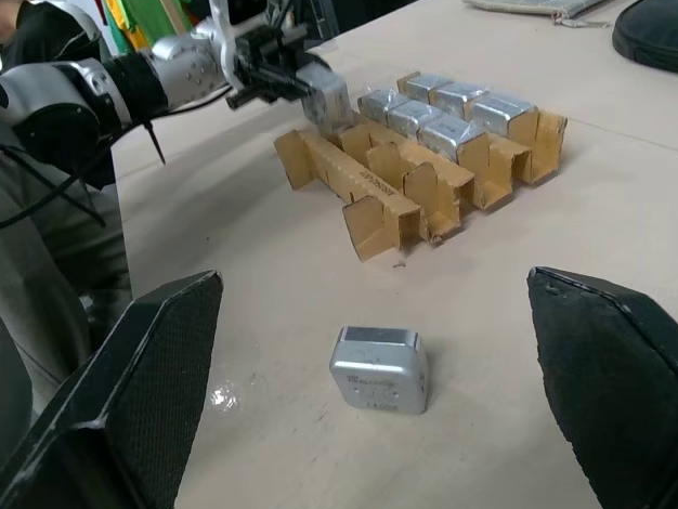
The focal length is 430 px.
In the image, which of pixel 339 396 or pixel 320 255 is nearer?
pixel 339 396

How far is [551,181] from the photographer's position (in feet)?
1.014

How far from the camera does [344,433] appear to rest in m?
0.212

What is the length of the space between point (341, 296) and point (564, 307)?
203 millimetres

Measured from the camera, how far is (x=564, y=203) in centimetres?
28.9

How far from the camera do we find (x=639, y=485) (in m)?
0.064

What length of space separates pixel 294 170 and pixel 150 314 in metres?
0.336

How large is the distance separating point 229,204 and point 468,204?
0.740ft

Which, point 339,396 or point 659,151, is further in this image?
point 659,151

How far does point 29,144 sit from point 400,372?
34.6cm

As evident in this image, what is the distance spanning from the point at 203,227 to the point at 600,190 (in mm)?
318

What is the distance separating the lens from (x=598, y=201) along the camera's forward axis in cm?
28.0

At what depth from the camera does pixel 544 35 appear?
1.680 ft

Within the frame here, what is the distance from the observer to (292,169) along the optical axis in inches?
15.52

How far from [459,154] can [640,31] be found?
268 millimetres

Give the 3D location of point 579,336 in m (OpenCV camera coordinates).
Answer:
(0.044, 0.015, 0.079)

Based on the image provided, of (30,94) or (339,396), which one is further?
(30,94)

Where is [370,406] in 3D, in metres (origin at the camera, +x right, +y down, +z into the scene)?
(0.016, 0.076, 0.215)

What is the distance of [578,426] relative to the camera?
0.079 meters

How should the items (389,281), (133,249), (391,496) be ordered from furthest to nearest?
(133,249) > (389,281) > (391,496)

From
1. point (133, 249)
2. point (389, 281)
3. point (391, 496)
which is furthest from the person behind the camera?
point (133, 249)

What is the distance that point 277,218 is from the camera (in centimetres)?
37.7

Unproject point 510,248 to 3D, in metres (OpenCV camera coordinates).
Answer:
(0.107, -0.004, 0.271)
